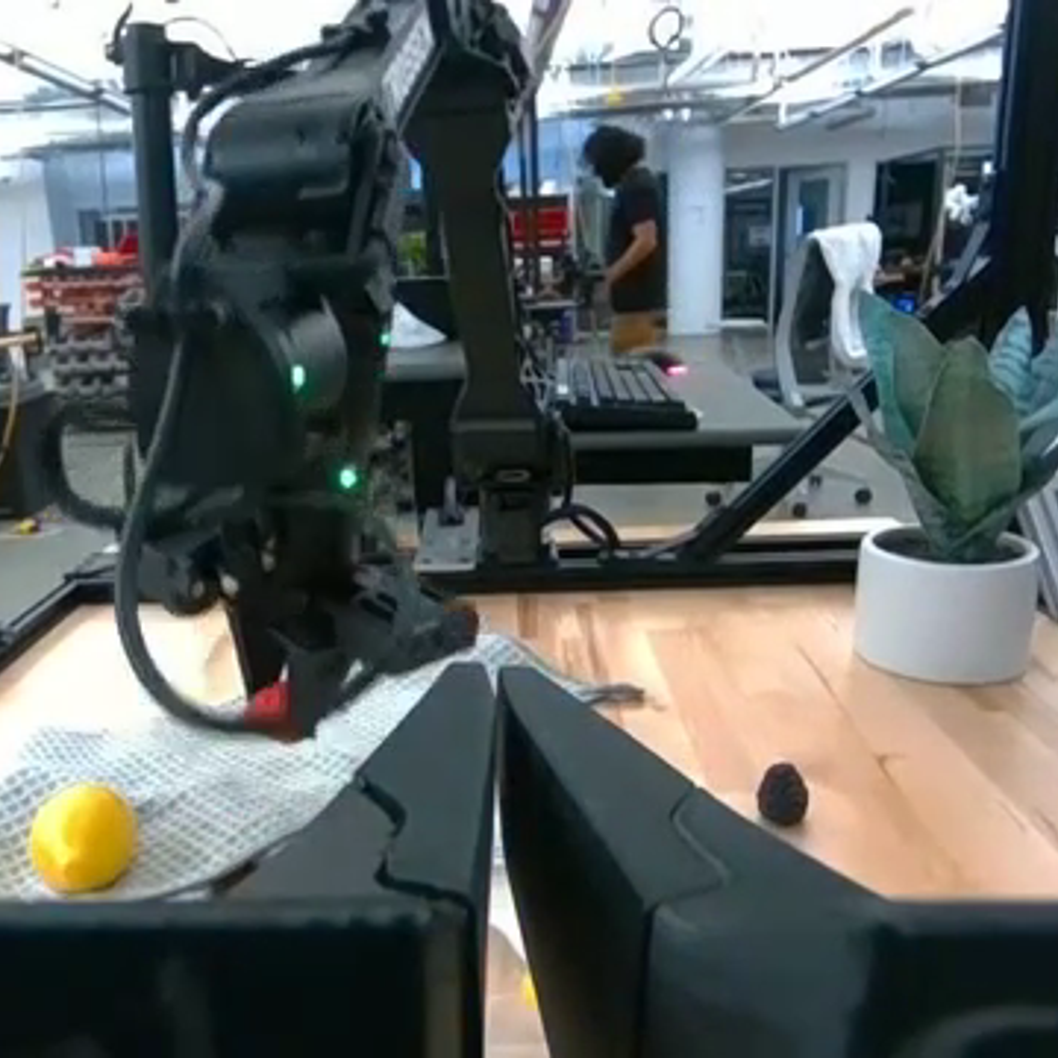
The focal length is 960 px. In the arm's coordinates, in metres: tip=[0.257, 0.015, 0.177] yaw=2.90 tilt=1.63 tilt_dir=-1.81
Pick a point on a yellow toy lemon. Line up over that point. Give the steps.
Yellow toy lemon: pixel (86, 818)
Where the gripper would land: below the picture
Error right in the picture ~ -0.159 m
Error up in the picture ~ 0.253 m
Picture right, in the arm's axes = (cos(yaw), sin(yaw)) = (cos(2.90), sin(2.90)) = (-0.971, 0.239)
Picture up, in the arm's axes = (-sin(yaw), cos(yaw)) = (-0.239, -0.971)
Move = error right * picture right + error up * picture up = -0.159 * (-0.971, 0.239) + 0.253 * (-0.239, -0.971) = (0.094, -0.284) m
Target = tip + move = (0.257, 0.015) + (0.094, -0.284) = (0.351, -0.269) m
Distance to move = sqrt(0.094**2 + (-0.284)**2) = 0.299 m
Lined up before moving (within 0.02 m)? 0.299 >= 0.02, so no
